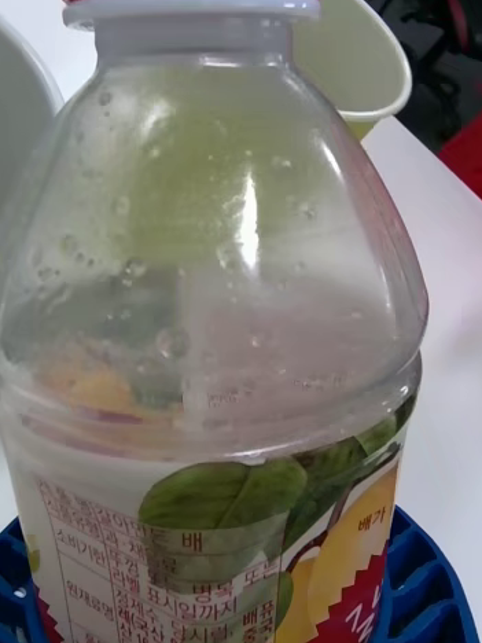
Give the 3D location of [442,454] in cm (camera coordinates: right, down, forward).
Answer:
(19.1, 12.6, 51.6)

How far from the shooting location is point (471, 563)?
466 millimetres

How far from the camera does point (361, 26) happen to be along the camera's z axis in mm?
419

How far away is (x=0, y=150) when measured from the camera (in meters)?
0.271

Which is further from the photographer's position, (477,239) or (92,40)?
(477,239)

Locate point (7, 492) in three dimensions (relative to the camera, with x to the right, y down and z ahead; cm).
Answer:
(-15.4, 11.3, 34.6)

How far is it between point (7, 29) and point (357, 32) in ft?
0.929

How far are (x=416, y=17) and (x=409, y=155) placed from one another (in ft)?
6.489

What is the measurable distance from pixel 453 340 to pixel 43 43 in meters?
0.565

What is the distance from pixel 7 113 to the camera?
25.6 centimetres

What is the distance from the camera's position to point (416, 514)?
0.469m

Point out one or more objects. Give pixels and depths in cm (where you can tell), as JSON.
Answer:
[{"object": "bottle", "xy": [206, 300]}, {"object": "green bin", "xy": [359, 58], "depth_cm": 42.3}]

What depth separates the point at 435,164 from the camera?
80.6 cm

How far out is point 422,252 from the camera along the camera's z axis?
0.678 metres

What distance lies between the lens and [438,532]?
46.9 cm

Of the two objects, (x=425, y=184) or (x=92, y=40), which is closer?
(x=92, y=40)

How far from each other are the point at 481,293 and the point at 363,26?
383 mm
